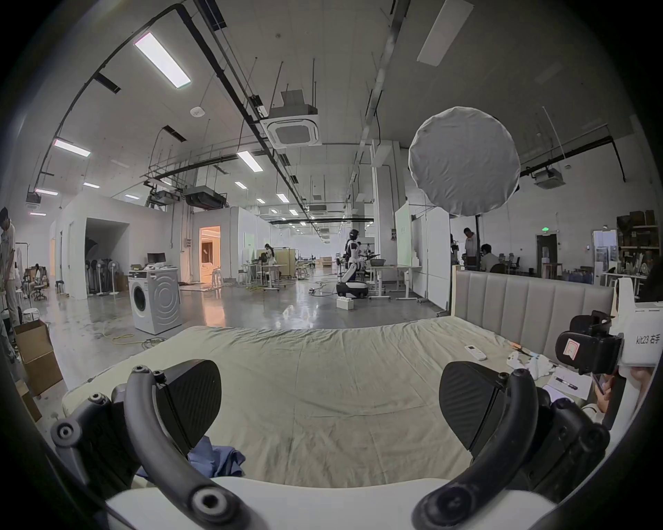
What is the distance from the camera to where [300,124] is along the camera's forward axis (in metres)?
2.795

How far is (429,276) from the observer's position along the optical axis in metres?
3.489

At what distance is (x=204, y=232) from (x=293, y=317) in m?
6.124

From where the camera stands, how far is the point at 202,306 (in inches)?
141.55

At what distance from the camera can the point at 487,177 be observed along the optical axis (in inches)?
38.97

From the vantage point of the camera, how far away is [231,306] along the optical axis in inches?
146.12

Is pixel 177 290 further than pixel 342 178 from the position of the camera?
No

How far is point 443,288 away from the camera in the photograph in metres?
2.868

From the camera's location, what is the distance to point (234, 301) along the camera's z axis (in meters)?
4.240

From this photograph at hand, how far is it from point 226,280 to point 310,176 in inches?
221.91

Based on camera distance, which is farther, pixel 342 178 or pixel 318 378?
pixel 342 178

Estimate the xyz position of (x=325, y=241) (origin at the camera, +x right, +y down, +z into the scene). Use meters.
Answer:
(-0.266, -0.994, 7.776)

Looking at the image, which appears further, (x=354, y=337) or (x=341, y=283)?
(x=341, y=283)

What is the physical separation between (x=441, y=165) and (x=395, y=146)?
20.635 feet

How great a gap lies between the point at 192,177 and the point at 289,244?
4.893 meters

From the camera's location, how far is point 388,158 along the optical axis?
6172 mm

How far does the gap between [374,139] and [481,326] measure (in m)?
6.796

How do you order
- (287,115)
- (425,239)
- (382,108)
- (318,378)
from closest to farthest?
1. (318,378)
2. (287,115)
3. (425,239)
4. (382,108)

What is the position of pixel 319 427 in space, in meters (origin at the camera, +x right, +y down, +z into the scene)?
(-0.032, 0.442, 0.420)

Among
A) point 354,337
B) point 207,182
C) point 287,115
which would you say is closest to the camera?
point 354,337

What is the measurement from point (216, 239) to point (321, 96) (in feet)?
20.299

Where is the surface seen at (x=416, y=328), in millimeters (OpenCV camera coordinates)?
(539, 398, 1134)

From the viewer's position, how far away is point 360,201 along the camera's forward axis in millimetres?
7547
